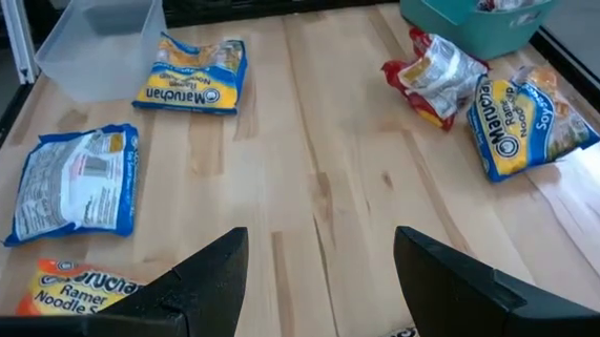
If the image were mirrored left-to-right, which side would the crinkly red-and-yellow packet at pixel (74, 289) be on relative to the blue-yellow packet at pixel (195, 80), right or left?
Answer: right
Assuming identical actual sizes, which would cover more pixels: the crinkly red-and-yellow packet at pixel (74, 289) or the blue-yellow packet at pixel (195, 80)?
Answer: the crinkly red-and-yellow packet
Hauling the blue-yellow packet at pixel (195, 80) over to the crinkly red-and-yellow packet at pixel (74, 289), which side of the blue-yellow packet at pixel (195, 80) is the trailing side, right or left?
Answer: right
